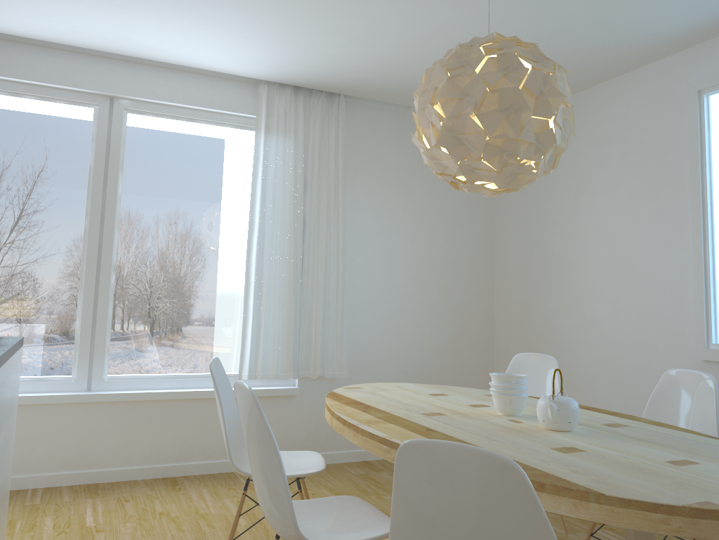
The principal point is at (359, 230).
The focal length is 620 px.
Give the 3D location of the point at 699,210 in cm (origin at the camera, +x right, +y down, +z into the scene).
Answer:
(190, -11, 347)

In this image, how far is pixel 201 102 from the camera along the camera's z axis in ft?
14.2

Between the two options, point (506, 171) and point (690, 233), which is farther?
point (690, 233)

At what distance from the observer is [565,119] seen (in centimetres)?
233

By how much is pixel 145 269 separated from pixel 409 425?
2.57m

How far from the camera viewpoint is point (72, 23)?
3596 millimetres

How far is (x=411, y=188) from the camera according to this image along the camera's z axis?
16.3ft

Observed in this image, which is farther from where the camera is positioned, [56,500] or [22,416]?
[22,416]

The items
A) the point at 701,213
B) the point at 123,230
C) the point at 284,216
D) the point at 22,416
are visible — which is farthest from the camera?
the point at 284,216

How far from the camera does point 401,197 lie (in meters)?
4.91

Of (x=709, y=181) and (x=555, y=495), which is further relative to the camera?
(x=709, y=181)

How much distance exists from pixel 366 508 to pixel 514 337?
3.09 meters

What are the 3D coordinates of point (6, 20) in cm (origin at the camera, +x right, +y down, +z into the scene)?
(-204, -121, 359)

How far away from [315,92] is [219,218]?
46.3 inches

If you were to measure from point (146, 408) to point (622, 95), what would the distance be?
3714 millimetres

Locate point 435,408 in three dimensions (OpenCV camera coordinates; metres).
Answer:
(0.32, 0.74, 2.58)

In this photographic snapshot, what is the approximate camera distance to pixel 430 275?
4.95 metres

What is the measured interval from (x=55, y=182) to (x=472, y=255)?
3150 mm

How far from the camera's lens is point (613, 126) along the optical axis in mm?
4156

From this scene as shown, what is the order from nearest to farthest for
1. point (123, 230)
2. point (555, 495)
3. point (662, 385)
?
point (555, 495) < point (662, 385) < point (123, 230)

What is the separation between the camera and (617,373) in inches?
156

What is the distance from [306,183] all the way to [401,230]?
2.83ft

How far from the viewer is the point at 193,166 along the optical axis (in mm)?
4352
